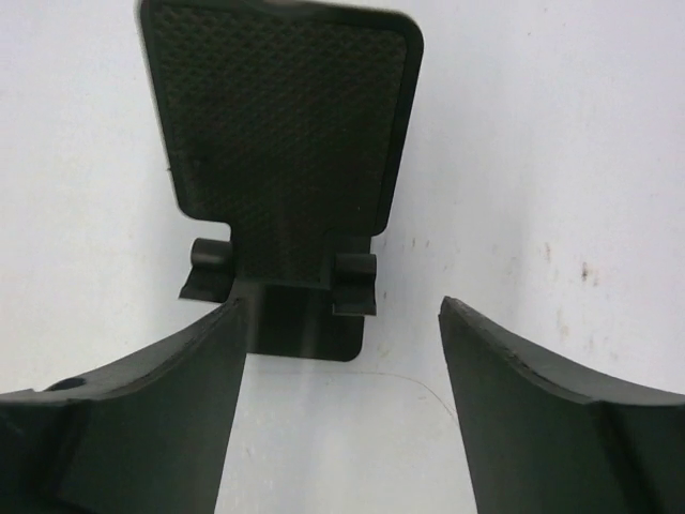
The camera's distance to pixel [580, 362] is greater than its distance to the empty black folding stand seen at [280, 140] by 9.8 cm.
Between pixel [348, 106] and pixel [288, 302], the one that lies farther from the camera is pixel [288, 302].
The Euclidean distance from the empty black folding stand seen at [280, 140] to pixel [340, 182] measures 2.1 cm.
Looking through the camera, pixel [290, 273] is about 14.8 cm away.
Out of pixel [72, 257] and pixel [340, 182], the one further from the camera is pixel [72, 257].
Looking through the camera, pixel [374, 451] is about 20.4 cm away.
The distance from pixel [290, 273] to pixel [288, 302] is 5.8 cm.
